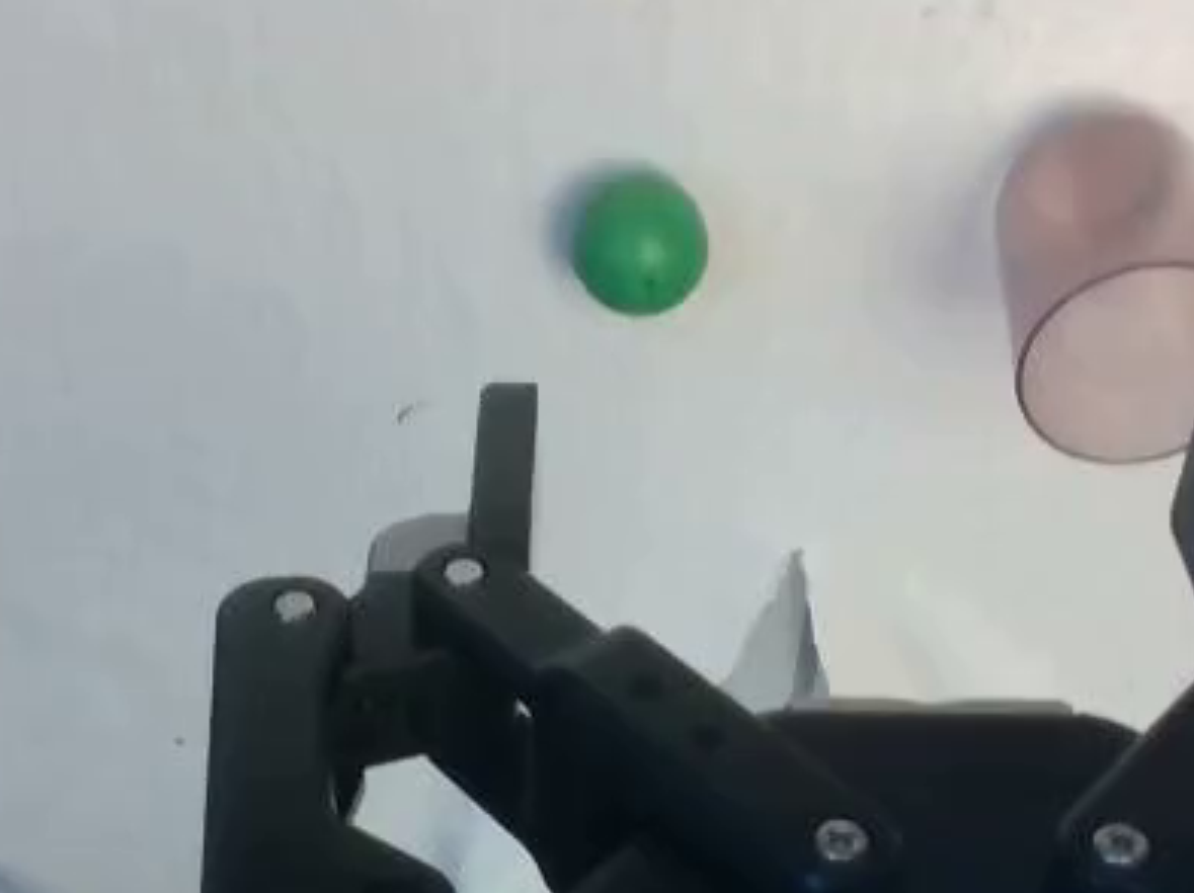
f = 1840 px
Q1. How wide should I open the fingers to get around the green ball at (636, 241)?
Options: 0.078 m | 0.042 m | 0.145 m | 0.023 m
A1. 0.042 m

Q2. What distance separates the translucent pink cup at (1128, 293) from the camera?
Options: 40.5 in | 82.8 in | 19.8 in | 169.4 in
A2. 19.8 in

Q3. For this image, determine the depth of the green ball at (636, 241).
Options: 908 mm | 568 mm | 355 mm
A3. 568 mm

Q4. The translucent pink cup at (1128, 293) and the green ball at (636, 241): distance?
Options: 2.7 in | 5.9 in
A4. 5.9 in

